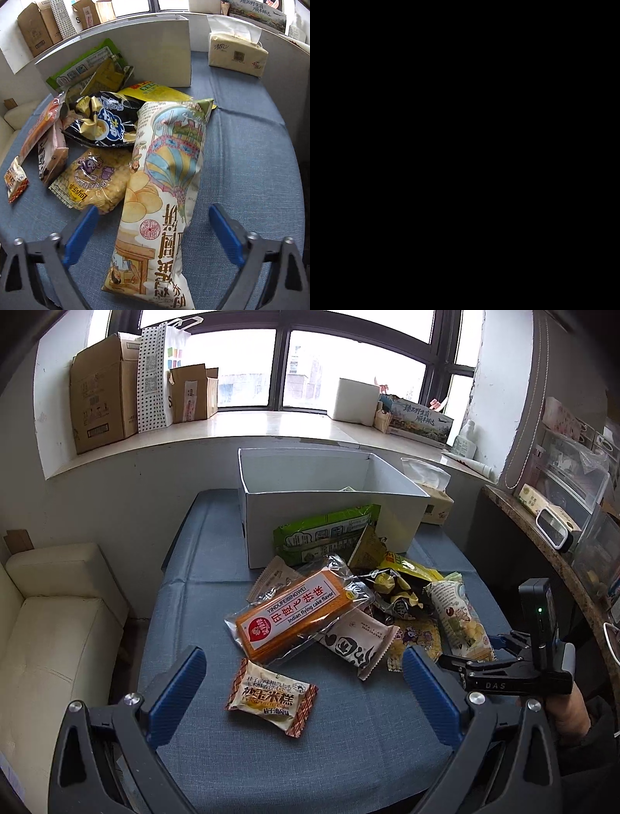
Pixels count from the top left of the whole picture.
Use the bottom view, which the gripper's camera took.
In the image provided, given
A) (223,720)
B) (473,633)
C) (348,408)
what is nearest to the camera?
(223,720)

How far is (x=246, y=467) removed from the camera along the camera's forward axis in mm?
416

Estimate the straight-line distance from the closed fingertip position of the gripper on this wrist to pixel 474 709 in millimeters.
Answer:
94

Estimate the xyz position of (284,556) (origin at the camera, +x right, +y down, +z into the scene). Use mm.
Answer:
(-29, -30, 318)

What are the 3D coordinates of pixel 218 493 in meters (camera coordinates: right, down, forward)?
(-0.199, -0.192, 0.494)

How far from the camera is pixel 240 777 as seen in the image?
156mm

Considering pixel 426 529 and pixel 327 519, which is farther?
pixel 426 529

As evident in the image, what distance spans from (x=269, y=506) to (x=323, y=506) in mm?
68

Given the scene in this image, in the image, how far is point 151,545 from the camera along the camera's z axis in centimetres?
58.2

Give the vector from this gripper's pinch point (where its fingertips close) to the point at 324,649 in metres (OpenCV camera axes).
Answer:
(0.020, 0.047, 0.135)

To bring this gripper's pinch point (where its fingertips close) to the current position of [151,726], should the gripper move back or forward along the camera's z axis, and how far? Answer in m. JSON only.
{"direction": "back", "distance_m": 0.074}

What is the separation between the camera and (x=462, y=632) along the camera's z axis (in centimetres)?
24.2

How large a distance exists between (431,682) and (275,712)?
0.529 ft

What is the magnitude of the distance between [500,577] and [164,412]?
1.70m

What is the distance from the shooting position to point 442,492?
1.565ft

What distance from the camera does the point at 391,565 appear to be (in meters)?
0.33

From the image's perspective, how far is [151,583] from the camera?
2.262 feet

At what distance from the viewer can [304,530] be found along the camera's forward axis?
0.30 metres

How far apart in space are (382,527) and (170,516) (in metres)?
0.51

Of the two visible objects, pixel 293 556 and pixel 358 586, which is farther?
pixel 293 556

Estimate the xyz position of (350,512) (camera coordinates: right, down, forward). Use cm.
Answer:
(5.8, -8.9, 30.6)

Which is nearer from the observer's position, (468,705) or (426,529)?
(468,705)

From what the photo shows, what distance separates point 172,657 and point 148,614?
748mm

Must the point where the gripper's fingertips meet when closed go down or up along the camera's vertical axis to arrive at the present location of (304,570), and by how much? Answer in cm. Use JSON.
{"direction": "up", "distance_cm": 4.5}

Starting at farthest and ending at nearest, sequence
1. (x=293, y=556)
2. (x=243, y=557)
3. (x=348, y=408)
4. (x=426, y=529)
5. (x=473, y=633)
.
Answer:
1. (x=348, y=408)
2. (x=426, y=529)
3. (x=243, y=557)
4. (x=293, y=556)
5. (x=473, y=633)

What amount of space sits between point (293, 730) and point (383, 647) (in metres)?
0.13

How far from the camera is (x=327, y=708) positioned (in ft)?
0.71
